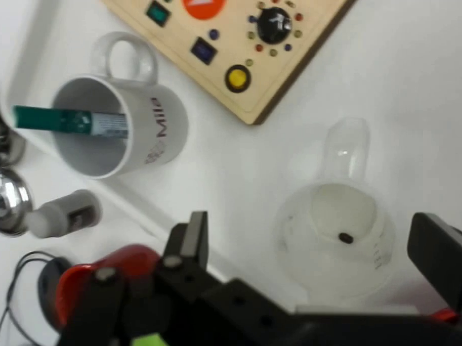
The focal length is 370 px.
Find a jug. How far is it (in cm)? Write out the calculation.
Location: (338, 258)
Opposite edges: (275, 230), (379, 202)
Size in the image = sqrt((379 - 275)^2 + (230 - 202)^2) = 108 px
Actual size: about 9.5 cm
Distance = focal length * actual size / size in the image = 370 * 9.5 / 108 = 32.5 cm
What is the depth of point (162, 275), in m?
0.110
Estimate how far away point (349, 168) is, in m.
0.317
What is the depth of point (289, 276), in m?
0.353
